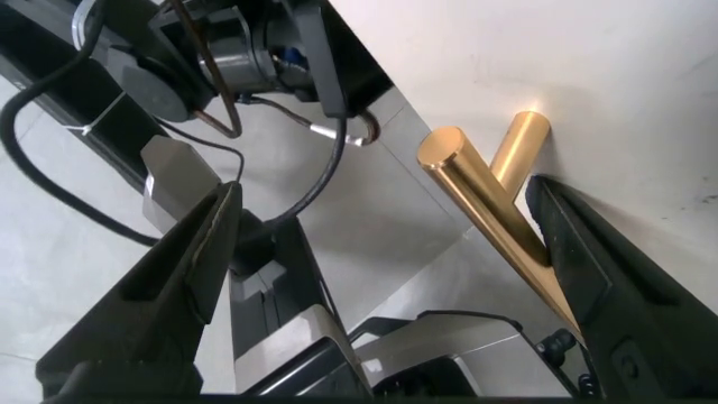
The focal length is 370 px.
Input: From where this photo was taken, how far away is the surface at 398,135 in inches? Use a full sentence.
Output: The scene depth at the surface at 398,135 is 27.5 in.
Input: Check whether the distance from the camera to the surface at 580,308 is below 2 in.
Output: No
Input: The surface at 130,293 — depth in inches? Use a full sentence.
Output: From where the picture was taken, the surface at 130,293 is about 3.1 in away.
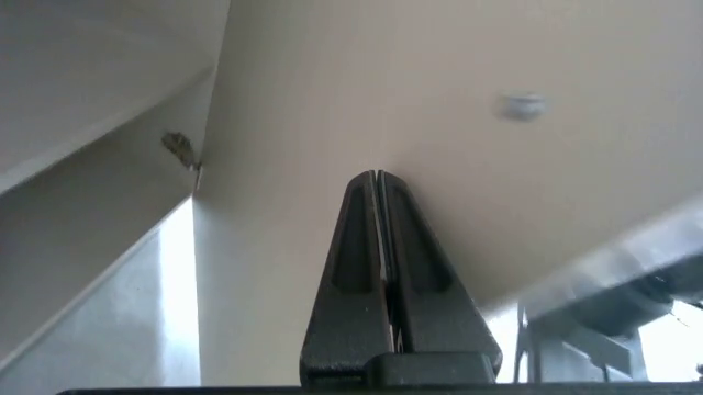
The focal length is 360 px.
Input: From where this photo was taken, how far away is the surface at 56,338 in inches? Use a full sentence.
Output: The scene depth at the surface at 56,338 is 20.4 in.
Input: Check whether the distance from the camera to the surface at 200,159 is below 8 in.
Output: No
Input: The surface at 186,167 — depth in inches? Use a full sentence.
Output: From where the picture was taken, the surface at 186,167 is about 19.5 in away.
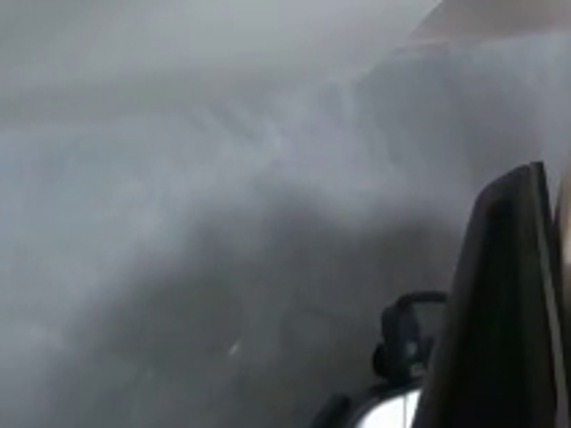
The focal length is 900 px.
Input: From where this photo was taken, how far away is the surface at 237,314 in inches? Use a full sentence.
Output: The scene depth at the surface at 237,314 is 28.7 in.
Input: Check whether the distance from the camera to the surface at 144,267 is below 20 in.
Output: No
Input: The surface at 281,168 — depth in inches? Use a full sentence.
Output: From where the picture was taken, the surface at 281,168 is about 29.0 in away.
